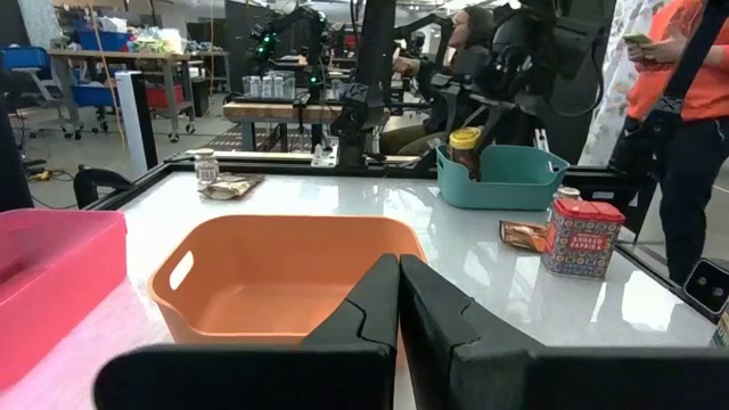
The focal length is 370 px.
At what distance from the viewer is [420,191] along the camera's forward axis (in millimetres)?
687

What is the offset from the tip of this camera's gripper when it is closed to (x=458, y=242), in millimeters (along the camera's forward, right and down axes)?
(399, 116, 27)

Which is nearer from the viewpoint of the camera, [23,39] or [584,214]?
[584,214]

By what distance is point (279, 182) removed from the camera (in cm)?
70.6

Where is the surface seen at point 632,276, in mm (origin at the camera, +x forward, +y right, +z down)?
(440, 320, 82)

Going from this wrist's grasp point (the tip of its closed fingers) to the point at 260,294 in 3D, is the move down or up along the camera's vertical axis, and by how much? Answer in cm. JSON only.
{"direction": "down", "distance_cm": 6.7}

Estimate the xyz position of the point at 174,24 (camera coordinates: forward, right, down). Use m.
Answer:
(4.295, -2.258, -2.161)

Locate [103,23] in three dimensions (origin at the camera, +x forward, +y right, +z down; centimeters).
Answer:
(390.5, -282.5, -198.0)

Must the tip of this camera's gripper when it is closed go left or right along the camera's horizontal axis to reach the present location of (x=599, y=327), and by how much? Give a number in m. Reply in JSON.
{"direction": "right", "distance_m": 0.216}

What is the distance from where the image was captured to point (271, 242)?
1.218 ft

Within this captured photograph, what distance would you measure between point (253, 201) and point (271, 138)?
1.349 metres

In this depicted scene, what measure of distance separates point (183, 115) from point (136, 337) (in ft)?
17.654

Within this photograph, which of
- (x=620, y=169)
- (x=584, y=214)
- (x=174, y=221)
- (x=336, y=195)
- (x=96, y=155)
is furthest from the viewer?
(x=96, y=155)

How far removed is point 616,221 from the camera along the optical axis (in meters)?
0.396

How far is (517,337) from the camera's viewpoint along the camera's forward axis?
0.060 m

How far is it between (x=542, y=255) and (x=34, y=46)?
5.589m

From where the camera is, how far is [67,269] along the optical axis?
30.9cm

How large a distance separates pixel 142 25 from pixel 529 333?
515.9 centimetres

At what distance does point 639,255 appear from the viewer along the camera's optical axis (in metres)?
0.478

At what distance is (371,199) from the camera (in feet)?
2.112

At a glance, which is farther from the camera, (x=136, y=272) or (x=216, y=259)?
(x=136, y=272)

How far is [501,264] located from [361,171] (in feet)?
1.243

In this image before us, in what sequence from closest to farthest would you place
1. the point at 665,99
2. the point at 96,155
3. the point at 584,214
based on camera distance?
1. the point at 584,214
2. the point at 665,99
3. the point at 96,155

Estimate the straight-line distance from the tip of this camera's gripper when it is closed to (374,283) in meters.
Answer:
0.028

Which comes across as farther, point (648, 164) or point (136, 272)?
point (648, 164)

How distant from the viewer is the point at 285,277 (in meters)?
0.382

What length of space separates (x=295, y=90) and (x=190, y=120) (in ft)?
11.382
